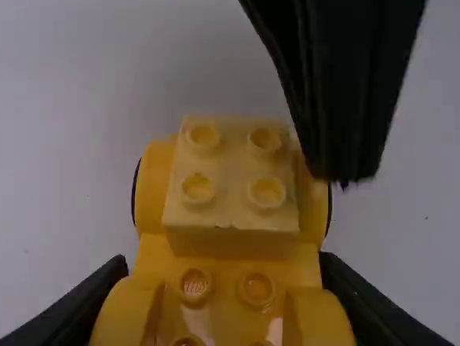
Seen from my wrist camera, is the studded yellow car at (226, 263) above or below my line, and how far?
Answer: up: 1.4 cm
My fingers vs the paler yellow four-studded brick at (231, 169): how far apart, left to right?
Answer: right: 0.2 cm
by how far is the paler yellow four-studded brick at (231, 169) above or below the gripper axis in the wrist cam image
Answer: up: 3.7 cm
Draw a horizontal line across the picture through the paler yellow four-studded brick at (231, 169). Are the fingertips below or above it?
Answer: below
